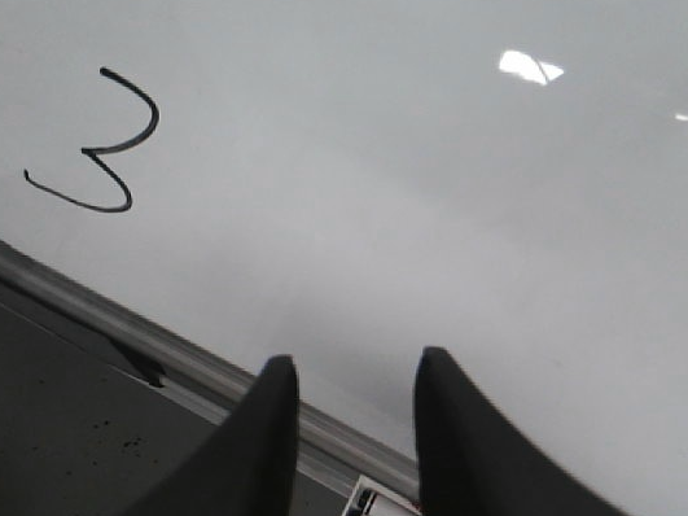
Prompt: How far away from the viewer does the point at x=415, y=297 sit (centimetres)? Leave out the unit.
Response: 29.2

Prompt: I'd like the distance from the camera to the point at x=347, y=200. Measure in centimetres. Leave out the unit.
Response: 28.5

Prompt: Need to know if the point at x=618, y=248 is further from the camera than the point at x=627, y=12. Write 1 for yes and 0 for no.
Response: 1

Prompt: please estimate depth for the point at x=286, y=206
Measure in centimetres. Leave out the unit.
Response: 29.8

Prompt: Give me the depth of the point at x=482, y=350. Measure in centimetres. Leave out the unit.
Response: 29.0

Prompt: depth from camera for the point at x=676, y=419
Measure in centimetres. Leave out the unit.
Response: 26.9

